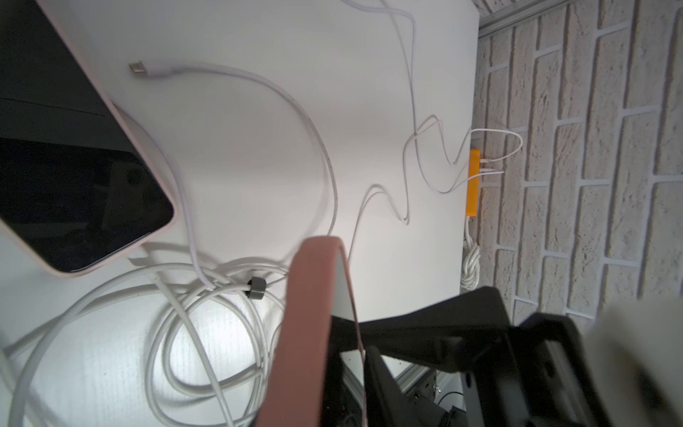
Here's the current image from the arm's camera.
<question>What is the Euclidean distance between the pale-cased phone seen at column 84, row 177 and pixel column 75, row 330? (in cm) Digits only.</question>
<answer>9.4</answer>
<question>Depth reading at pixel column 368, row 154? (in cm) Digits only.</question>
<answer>33.0</answer>
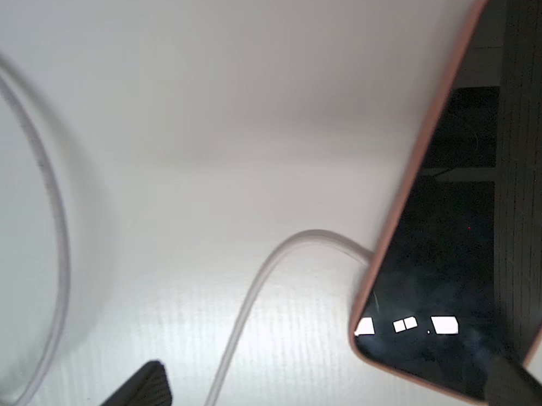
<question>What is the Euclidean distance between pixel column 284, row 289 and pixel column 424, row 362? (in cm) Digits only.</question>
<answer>6.8</answer>
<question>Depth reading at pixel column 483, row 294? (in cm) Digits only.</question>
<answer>14.5</answer>
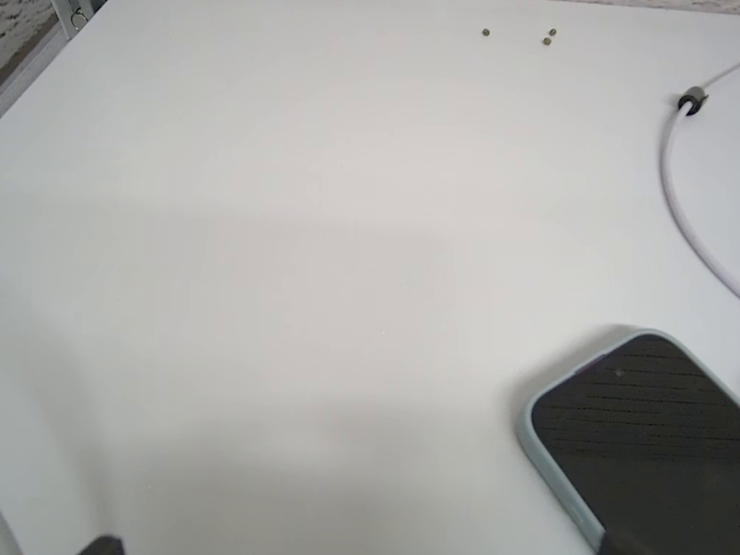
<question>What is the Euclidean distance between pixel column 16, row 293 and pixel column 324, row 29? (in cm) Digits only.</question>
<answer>25.4</answer>
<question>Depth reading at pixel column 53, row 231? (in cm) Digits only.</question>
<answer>22.9</answer>
